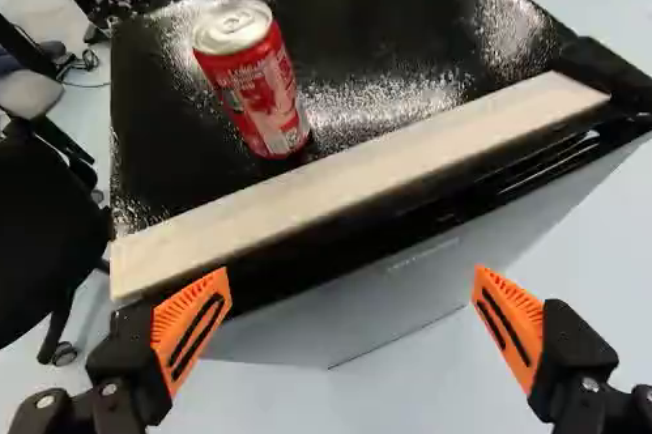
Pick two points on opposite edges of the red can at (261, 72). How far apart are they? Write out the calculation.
True size ≈ 5.7 cm
Endpoints: (217, 97), (289, 57)
Apparent size = √((289 − 217)² + (97 − 57)²) = 82 px
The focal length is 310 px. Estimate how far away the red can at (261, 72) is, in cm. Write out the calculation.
Depth = focal length × true size / apparent size = 310 × 5.7 / 82 = 21.5 cm
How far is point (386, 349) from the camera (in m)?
0.917
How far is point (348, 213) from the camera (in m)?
0.242
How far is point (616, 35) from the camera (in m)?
1.472
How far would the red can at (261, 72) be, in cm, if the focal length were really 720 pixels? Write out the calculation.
Depth = focal length × true size / apparent size = 720 × 5.7 / 82 = 50.0 cm
